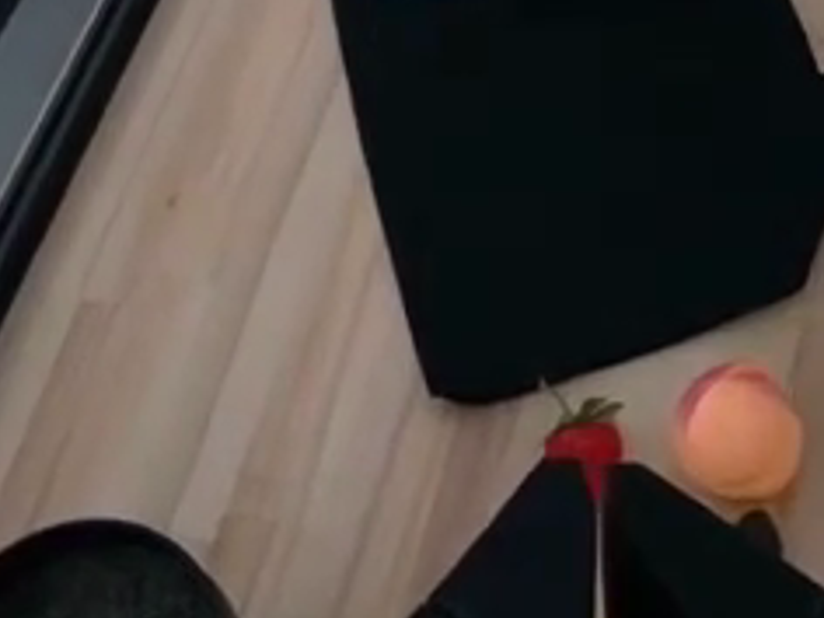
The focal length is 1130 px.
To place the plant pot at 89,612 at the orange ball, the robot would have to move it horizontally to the right in the image.
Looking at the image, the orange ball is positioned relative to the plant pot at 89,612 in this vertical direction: up.
